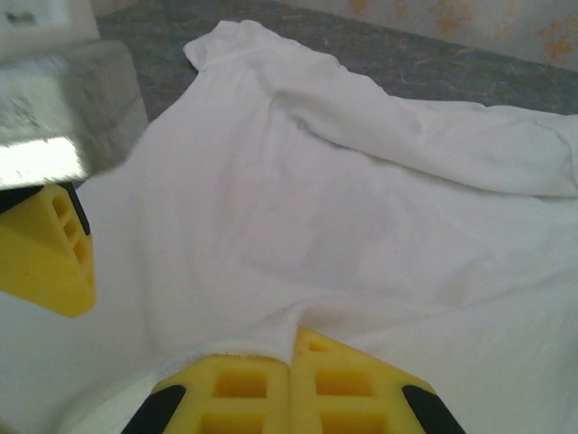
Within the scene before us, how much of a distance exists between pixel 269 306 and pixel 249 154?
16.2 cm

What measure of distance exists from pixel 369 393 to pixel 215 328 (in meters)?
0.176

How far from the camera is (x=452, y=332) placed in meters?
0.222

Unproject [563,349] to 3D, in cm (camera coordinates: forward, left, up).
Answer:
(21.4, -16.6, -8.3)

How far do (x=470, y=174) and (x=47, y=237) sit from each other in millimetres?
316

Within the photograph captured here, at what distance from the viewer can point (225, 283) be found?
0.813 feet

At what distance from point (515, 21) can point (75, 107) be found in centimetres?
55.6

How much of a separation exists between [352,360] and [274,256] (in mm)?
192

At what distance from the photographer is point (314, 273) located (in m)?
0.252

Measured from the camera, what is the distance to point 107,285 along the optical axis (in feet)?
0.812

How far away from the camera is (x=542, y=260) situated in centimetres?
25.7

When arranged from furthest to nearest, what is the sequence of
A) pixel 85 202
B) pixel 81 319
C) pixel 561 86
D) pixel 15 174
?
pixel 561 86 → pixel 85 202 → pixel 81 319 → pixel 15 174

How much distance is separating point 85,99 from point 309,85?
0.352 m

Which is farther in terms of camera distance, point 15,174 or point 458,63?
point 458,63

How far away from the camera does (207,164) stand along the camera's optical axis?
1.094ft

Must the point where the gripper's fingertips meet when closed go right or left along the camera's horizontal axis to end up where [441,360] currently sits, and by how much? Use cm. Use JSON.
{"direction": "right", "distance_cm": 8.9}

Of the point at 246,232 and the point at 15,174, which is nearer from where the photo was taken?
the point at 15,174

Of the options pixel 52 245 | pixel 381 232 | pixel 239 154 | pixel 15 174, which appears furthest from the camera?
pixel 239 154

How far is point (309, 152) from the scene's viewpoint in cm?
34.4

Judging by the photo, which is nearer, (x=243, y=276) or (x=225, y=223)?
(x=243, y=276)

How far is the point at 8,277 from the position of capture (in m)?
0.141

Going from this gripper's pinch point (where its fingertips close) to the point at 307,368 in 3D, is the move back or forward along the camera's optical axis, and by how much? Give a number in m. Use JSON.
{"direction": "back", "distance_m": 0.023}

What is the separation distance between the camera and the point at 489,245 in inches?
10.53

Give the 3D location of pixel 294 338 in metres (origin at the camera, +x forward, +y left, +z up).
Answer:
(0.083, -0.001, -0.029)

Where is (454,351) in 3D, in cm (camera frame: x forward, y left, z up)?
(21.4, -9.9, -8.4)

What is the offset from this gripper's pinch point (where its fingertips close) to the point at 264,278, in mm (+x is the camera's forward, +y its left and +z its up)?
(157, 21, -10)

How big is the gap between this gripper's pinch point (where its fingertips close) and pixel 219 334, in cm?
14.4
